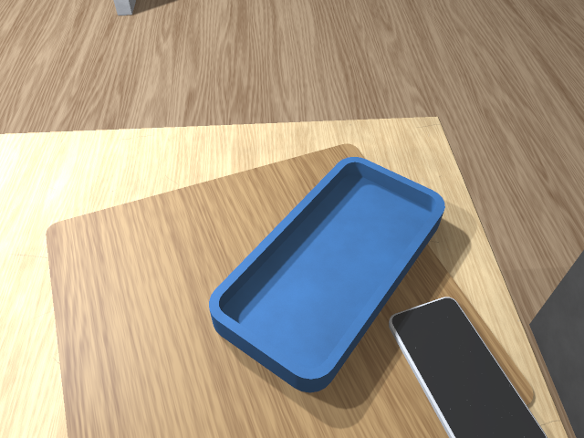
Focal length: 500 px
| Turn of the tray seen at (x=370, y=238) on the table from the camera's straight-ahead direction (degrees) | 36° |
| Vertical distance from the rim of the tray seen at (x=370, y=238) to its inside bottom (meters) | 0.02 metres |
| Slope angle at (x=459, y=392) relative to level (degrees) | 0° |
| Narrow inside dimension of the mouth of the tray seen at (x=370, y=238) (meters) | 0.11 metres |
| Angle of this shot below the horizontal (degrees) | 49° |
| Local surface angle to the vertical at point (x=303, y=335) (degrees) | 90° |
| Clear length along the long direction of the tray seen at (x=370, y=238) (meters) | 0.23 metres |
